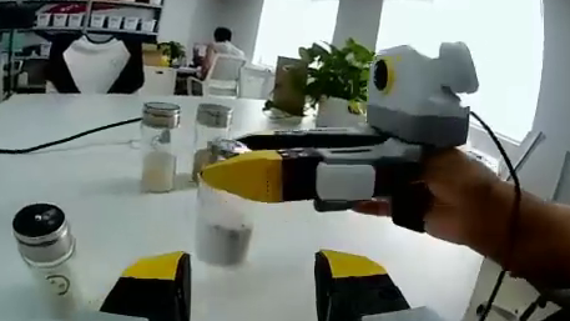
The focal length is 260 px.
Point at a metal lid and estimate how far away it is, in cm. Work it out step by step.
Pixel: (212, 115)
Opposite edges: (197, 112), (231, 118)
Span in the image = √((231 - 197)² + (118 - 112)²) = 35 px
Actual span ≈ 5.3 cm
Depth = focal length × actual span / span in the image = 260 × 5.3 / 35 = 39.4 cm
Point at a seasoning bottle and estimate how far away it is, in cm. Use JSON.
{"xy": [160, 115], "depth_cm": 33.2}
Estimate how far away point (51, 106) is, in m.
0.663
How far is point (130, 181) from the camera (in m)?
0.374
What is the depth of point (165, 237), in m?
0.274
